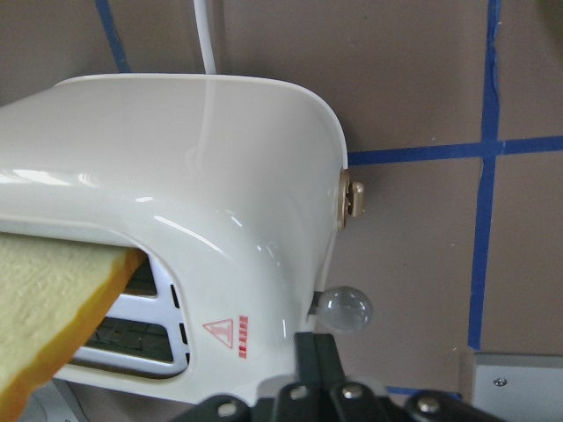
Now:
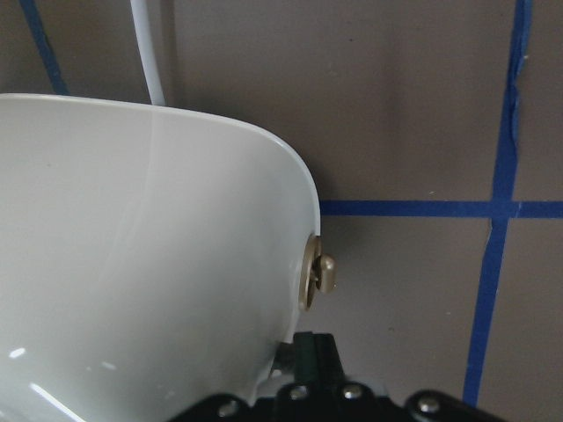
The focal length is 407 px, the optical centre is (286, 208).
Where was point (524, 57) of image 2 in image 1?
[498, 23]
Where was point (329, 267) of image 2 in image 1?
[359, 191]
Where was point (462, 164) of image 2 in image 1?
[456, 113]
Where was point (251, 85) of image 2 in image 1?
[286, 59]
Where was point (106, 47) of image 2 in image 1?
[167, 35]
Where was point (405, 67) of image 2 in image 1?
[408, 36]
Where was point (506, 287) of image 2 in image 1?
[498, 217]
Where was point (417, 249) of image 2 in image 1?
[424, 189]
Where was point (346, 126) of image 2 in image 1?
[363, 87]
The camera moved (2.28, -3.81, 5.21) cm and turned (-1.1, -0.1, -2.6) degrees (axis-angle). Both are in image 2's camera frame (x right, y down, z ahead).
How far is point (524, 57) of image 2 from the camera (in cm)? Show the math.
In image 1: (498, 23)
Lens distortion: small
Corrected for the turn = (498, 23) rotated by (1.1, 0.1, 2.6) degrees = (509, 23)
Parallax in y = 23 - 57 = -34 px
Pixels from centre = 23 - 208 = -185 px
Depth = (focal length · move down - pixels from centre · move ahead) / parallax = (407 · (-3.81) - (-185) · 5.21) / (-34) = (-1550.67 - (-963.85)) / (-34) = -586.82 / (-34) = 17.3 cm
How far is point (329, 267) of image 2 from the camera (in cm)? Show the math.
In image 1: (359, 191)
Lens distortion: small
Corrected for the turn = (359, 191) rotated by (1.1, 0.1, 2.6) degrees = (361, 187)
Parallax in y = 187 - 267 = -80 px
Pixels from centre = 187 - 208 = -21 px
Depth = (focal length · move down - pixels from centre · move ahead) / parallax = (407 · (-3.81) - (-21) · 5.21) / (-80) = (-1550.67 - (-109.41)) / (-80) = -1441.26 / (-80) = 18.0 cm
